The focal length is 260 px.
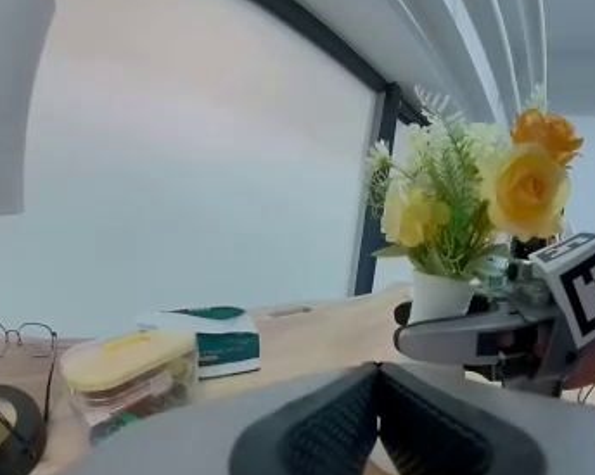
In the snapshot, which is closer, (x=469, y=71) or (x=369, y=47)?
(x=369, y=47)

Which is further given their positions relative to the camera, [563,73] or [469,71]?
[563,73]

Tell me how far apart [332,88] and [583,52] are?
2956mm

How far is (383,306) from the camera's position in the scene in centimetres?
71.5

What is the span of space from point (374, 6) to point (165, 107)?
0.77 metres

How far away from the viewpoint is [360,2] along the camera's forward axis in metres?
0.71

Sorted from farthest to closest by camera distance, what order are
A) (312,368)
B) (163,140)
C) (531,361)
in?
(163,140) > (312,368) > (531,361)

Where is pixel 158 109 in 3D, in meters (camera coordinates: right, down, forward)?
(-0.410, -0.352, 0.698)

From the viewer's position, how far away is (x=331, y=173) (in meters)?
1.14

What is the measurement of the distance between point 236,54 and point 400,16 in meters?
0.61

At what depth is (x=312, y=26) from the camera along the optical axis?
2.852ft

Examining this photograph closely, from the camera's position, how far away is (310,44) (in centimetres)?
94.2

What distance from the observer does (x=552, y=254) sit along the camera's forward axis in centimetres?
14.4

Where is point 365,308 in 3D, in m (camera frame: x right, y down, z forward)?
(0.183, 0.199, 0.692)

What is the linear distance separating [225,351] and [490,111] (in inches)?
82.77

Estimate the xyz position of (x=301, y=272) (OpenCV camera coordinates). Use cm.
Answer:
(1.6, 14.8, 112.9)

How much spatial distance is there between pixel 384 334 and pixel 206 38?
0.98 metres

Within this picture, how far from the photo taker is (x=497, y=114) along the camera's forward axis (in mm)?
1446

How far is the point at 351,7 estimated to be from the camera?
29.65 inches

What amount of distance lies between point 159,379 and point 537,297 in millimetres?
324

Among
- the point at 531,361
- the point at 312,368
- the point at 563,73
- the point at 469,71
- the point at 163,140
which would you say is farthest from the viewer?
the point at 563,73

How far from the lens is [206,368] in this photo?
0.33m
